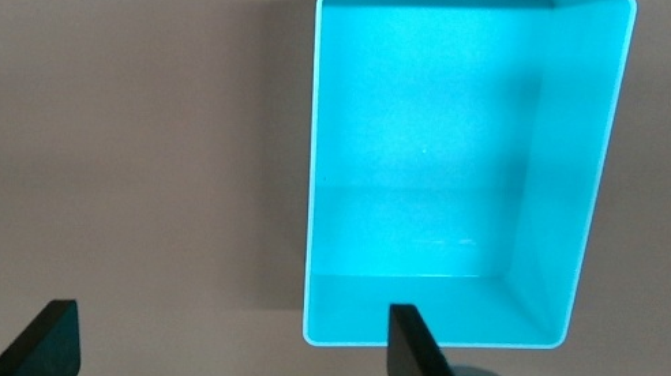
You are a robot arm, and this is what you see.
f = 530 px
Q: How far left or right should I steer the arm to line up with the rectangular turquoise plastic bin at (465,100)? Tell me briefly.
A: Best guess: 0.201 m to the right.
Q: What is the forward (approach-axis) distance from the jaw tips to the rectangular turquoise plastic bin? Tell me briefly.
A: I'd say 0.353 m.
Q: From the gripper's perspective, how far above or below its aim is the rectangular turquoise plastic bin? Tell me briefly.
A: Should be 0.042 m up.
